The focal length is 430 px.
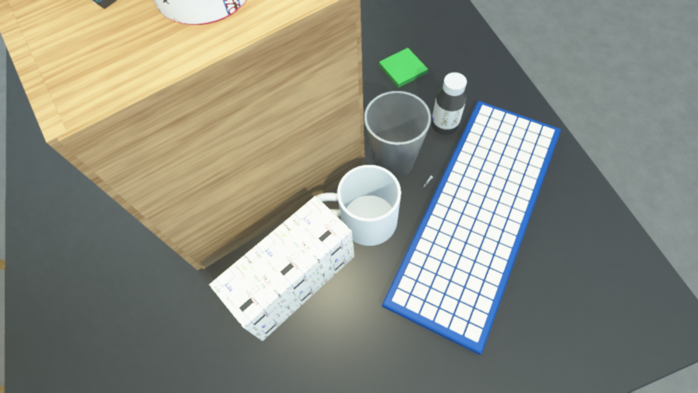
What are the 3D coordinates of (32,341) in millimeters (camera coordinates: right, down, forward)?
(-406, 185, 552)

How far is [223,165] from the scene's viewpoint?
0.446 metres

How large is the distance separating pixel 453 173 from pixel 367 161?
0.129 metres

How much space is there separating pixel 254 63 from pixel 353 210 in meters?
0.291

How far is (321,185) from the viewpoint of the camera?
1.980 feet

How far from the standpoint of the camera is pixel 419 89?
2.331ft

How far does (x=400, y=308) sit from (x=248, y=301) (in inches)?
7.37

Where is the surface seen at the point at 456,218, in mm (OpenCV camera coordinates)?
(145, 30, 583)

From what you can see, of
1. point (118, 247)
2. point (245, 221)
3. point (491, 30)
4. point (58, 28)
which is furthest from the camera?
point (491, 30)

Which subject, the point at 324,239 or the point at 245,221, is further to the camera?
the point at 245,221

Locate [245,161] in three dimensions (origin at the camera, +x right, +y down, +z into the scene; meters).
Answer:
(-0.111, -0.038, 0.460)

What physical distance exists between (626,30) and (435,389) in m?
2.153

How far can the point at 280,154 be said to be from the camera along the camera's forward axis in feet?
1.605

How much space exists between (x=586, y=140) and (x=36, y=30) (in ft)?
6.028

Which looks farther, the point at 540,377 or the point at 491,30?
the point at 491,30

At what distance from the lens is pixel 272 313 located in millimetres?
495

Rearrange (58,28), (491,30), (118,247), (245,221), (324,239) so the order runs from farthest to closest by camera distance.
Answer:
(491,30)
(118,247)
(245,221)
(324,239)
(58,28)

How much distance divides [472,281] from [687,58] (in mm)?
2042

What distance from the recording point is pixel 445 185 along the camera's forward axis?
23.89 inches

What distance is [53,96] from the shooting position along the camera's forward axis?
334mm

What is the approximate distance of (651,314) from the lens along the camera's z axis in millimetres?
531

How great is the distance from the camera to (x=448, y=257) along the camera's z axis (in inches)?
21.99

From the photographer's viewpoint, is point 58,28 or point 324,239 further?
point 324,239
